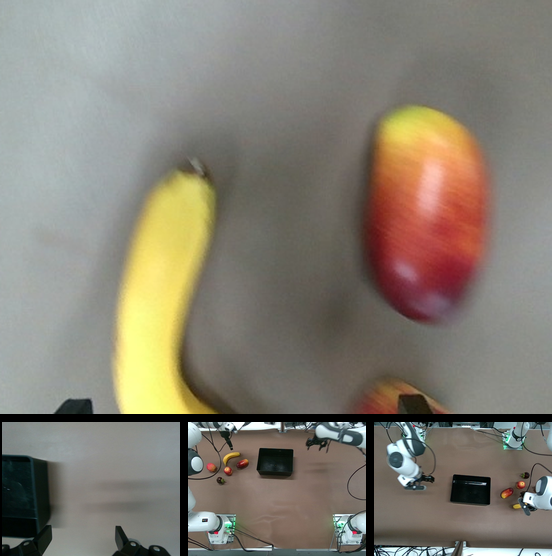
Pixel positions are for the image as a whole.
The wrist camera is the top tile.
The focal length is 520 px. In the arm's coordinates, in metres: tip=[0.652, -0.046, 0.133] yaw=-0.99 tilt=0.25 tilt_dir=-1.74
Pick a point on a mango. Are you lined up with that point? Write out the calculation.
Mango: pixel (427, 216)
Where the gripper would land: (217, 259)
Error right in the picture ≈ 0.104 m
Error up in the picture ≈ 0.032 m
Picture right, in the arm's axes = (cos(yaw), sin(yaw)) = (cos(-0.99), sin(-0.99)) = (0.549, -0.836)
Picture up, in the arm's axes = (-sin(yaw), cos(yaw)) = (0.836, 0.549)
Move = error right × picture right + error up × picture up = 0.104 × (0.549, -0.836) + 0.032 × (0.836, 0.549) = (0.084, -0.069) m
Goal = tip + move = (0.652, -0.046) + (0.084, -0.069) = (0.736, -0.115) m
Length of the move = √(0.084² + (-0.069)²) = 0.109 m
Lined up (within 0.02 m)? 0.109 ≥ 0.02, so no
